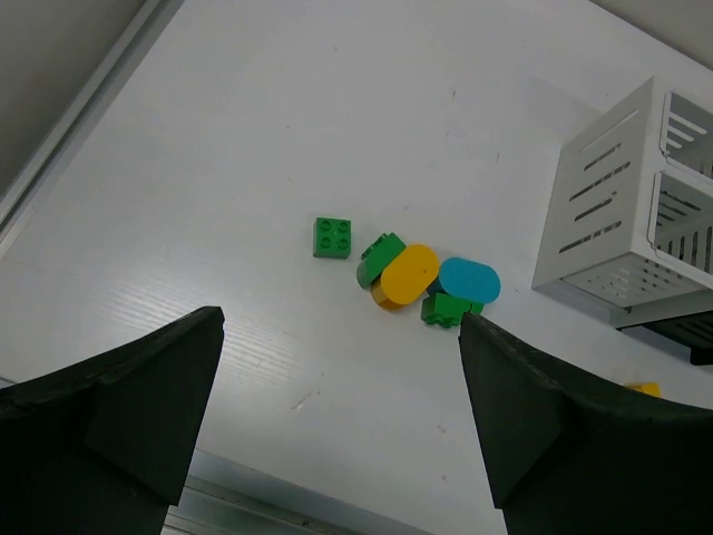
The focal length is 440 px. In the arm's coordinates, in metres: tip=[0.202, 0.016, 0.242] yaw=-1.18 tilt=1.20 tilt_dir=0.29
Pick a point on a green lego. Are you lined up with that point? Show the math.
Green lego: pixel (332, 233)
Where the gripper would land if it went straight down: (275, 372)
Error right in the image ≈ 0.041 m
Error up in the image ≈ 0.121 m
Image right, in the arm's axes = (cos(yaw), sin(yaw)) = (cos(-1.18), sin(-1.18)) = (0.381, -0.925)
Image up, in the arm's axes = (-sin(yaw), cos(yaw)) = (0.925, 0.381)
Move = error right · image right + error up · image up = 0.041 · (0.381, -0.925) + 0.121 · (0.925, 0.381) = (0.128, 0.008) m
Target = tip + move = (0.202, 0.016) + (0.128, 0.008) = (0.330, 0.024) m
Distance to move = √(0.128² + 0.008²) = 0.128 m
Lined up (within 0.02 m)? 0.128 ≥ 0.02, so no
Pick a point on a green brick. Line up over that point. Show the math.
Green brick: pixel (441, 309)
Where the gripper would land if it went straight down: (275, 372)
Error right in the image ≈ 0.140 m
Error up in the image ≈ 0.057 m
Image right, in the arm's axes = (cos(yaw), sin(yaw)) = (cos(-1.18), sin(-1.18)) = (0.381, -0.925)
Image up, in the arm's axes = (-sin(yaw), cos(yaw)) = (0.925, 0.381)
Move = error right · image right + error up · image up = 0.140 · (0.381, -0.925) + 0.057 · (0.925, 0.381) = (0.106, -0.108) m
Target = tip + move = (0.202, 0.016) + (0.106, -0.108) = (0.308, -0.092) m
Distance to move = √(0.106² + (-0.108)²) = 0.151 m
Lined up before the move (within 0.02 m)? 0.151 ≥ 0.02, so no
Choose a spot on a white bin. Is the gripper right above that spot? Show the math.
White bin: pixel (627, 239)
Where the gripper would land if it went straight down: (275, 372)
Error right in the image ≈ 0.258 m
Error up in the image ≈ 0.100 m
Image right, in the arm's axes = (cos(yaw), sin(yaw)) = (cos(-1.18), sin(-1.18)) = (0.381, -0.925)
Image up, in the arm's axes = (-sin(yaw), cos(yaw)) = (0.925, 0.381)
Move = error right · image right + error up · image up = 0.258 · (0.381, -0.925) + 0.100 · (0.925, 0.381) = (0.191, -0.201) m
Target = tip + move = (0.202, 0.016) + (0.191, -0.201) = (0.393, -0.185) m
Distance to move = √(0.191² + (-0.201)²) = 0.277 m
Lined up (within 0.02 m)? 0.277 ≥ 0.02, so no
